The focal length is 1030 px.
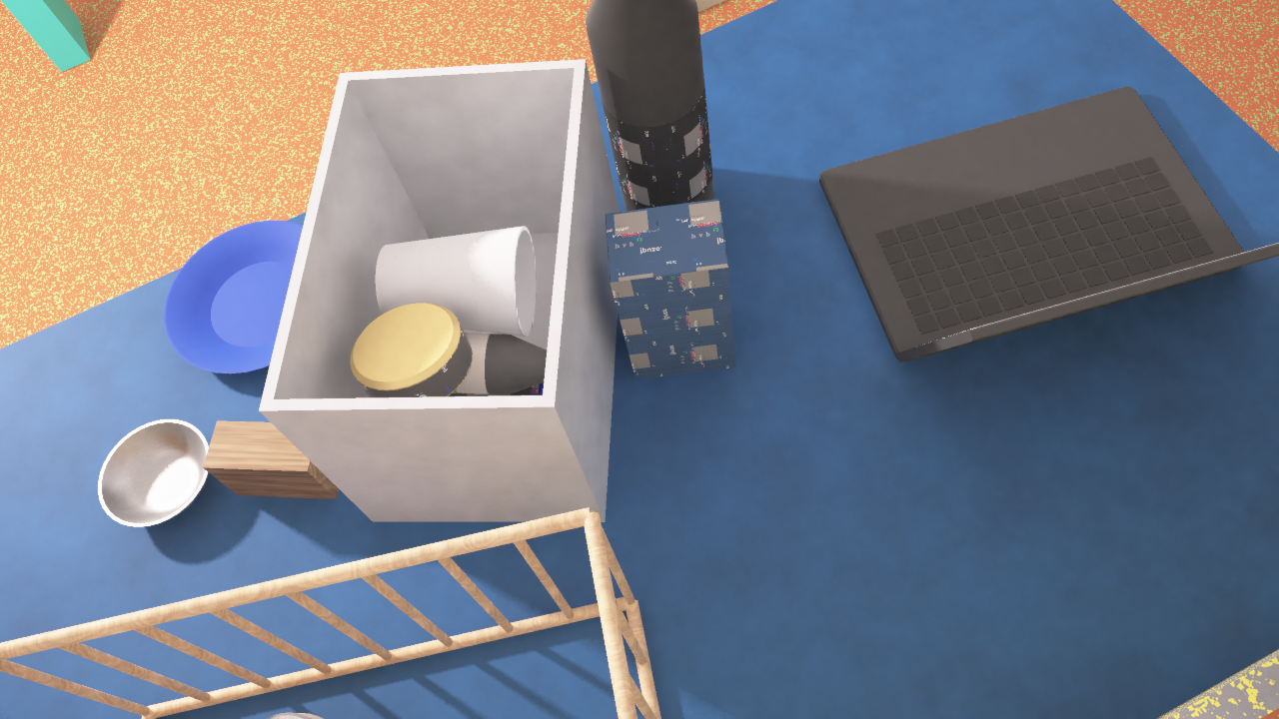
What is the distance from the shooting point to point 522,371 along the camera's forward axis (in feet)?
2.62

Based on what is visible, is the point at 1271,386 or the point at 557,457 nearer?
the point at 557,457

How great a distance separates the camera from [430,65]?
2.36 m

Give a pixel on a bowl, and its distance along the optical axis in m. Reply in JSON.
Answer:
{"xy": [153, 473], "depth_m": 0.917}

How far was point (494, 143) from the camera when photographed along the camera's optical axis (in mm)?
879

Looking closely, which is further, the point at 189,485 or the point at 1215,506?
the point at 189,485

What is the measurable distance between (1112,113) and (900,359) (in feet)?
1.11

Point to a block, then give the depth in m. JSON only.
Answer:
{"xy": [263, 463], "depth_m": 0.841}

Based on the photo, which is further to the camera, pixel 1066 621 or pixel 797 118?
pixel 797 118

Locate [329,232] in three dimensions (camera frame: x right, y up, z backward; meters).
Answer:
(-0.235, 0.097, -0.778)

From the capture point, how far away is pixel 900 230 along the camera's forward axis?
3.068 ft

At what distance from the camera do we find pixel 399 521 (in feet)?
2.86

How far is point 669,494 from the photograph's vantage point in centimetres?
85.4

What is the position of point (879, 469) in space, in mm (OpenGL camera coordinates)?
(197, -91, -843)

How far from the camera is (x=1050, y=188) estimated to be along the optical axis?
0.94 m

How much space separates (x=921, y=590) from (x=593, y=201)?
1.308ft

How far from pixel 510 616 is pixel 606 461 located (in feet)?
0.48

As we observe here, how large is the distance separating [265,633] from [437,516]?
0.609ft

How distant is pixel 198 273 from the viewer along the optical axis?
1005 millimetres
